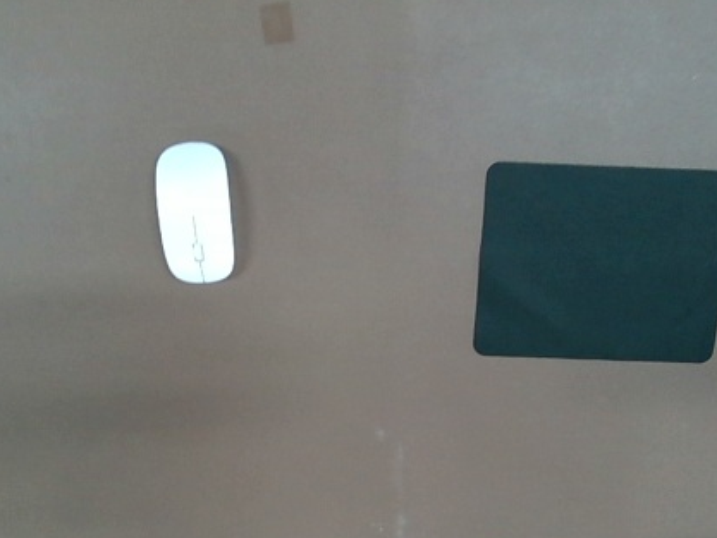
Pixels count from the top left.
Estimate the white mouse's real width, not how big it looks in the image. About 5.8 centimeters
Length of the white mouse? About 11.2 centimeters
